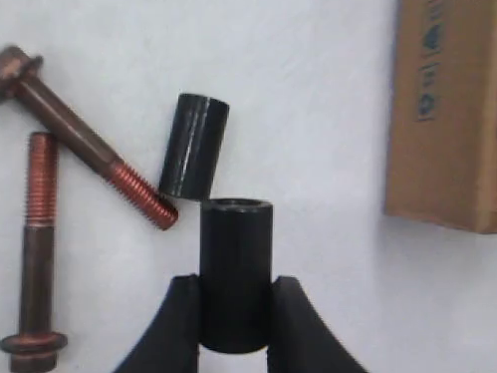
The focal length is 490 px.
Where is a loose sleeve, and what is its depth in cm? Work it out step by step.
Location: (194, 146)
Edges: (182, 197), (205, 96)
Apparent span = √((205 - 182)² + (197 - 96)²) = 104 px
Physical span ≈ 3.4 cm
Depth = focal length · physical span / apparent span = 490 · 3.4 / 104 = 16.0 cm
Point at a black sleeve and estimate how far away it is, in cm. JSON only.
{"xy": [235, 263], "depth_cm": 10.7}
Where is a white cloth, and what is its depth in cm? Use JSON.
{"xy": [306, 64], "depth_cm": 18.3}
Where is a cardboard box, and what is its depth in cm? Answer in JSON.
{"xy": [446, 95], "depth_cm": 15.4}
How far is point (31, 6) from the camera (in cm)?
15.9
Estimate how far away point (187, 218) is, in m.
0.180
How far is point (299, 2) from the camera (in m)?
0.179
